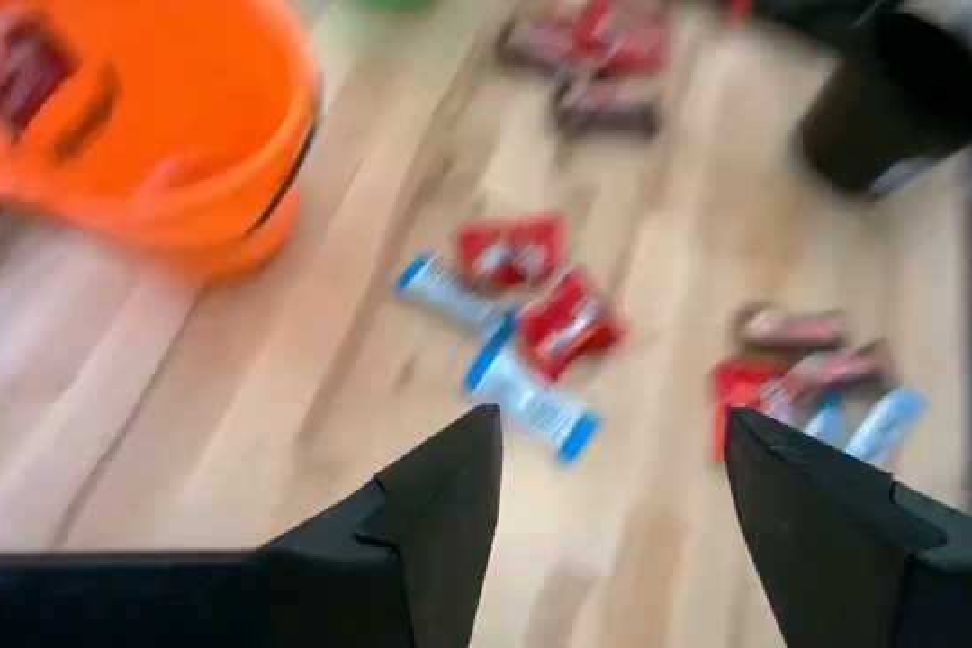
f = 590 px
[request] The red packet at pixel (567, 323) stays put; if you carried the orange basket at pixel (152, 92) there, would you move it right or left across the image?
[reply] right
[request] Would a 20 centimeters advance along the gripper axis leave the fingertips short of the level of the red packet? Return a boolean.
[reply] true
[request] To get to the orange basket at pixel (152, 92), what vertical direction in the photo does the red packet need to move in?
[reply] up
